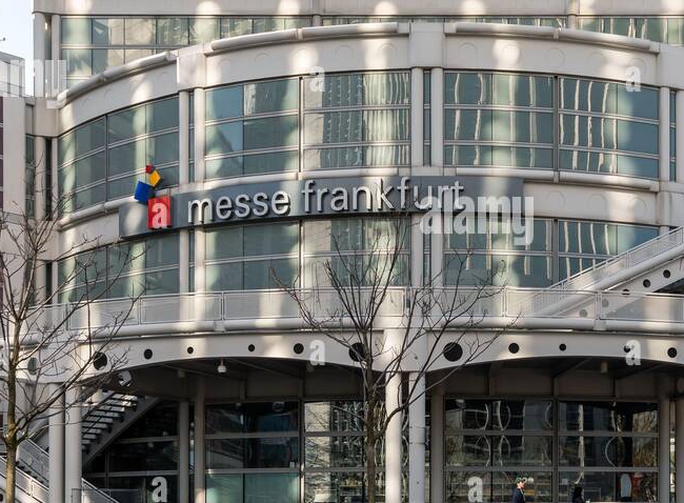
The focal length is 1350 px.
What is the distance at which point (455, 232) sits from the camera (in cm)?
3642

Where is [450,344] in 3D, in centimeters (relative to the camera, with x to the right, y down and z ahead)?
(244, 209, 3029)

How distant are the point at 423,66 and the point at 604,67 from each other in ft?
16.7

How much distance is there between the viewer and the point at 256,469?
123 ft

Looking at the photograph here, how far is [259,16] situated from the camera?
44918 millimetres

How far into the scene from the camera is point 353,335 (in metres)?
30.7

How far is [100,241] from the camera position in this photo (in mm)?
41168

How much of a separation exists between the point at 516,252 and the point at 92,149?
46.8 feet

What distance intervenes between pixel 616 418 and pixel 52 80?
21.9 m

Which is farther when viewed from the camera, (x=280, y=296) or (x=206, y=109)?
(x=206, y=109)

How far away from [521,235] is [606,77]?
200 inches

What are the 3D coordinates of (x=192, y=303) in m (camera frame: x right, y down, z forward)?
(-3.53, 1.24, 32.56)

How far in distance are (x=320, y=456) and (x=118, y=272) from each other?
8.84m

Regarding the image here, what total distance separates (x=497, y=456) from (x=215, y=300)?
8887 millimetres

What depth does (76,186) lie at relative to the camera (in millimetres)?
43467

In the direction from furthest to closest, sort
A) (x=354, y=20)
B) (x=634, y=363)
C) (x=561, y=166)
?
(x=354, y=20), (x=561, y=166), (x=634, y=363)

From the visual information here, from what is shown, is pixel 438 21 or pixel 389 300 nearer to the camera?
pixel 389 300

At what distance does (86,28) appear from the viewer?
151 ft

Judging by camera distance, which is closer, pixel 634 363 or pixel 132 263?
pixel 634 363

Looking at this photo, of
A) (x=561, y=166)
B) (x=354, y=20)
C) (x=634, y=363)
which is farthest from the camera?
(x=354, y=20)

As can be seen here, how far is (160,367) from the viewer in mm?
36372

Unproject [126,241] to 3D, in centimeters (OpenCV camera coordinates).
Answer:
(-629, -29, 4064)

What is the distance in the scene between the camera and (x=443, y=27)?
36.4m
